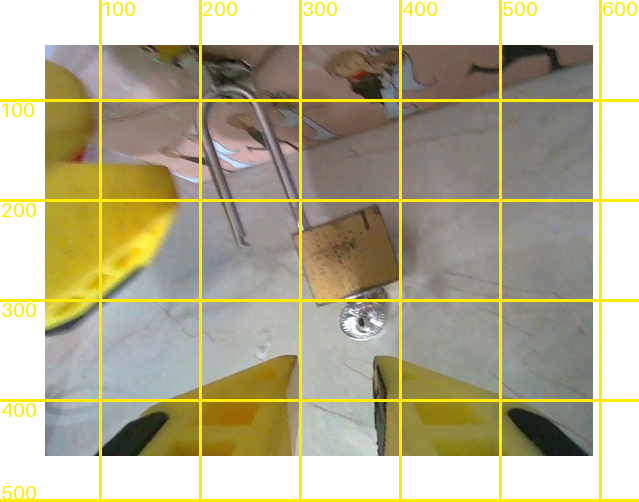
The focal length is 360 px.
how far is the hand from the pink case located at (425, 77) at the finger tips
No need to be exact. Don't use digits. Four inches.
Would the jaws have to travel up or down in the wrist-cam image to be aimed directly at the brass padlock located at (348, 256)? Up.
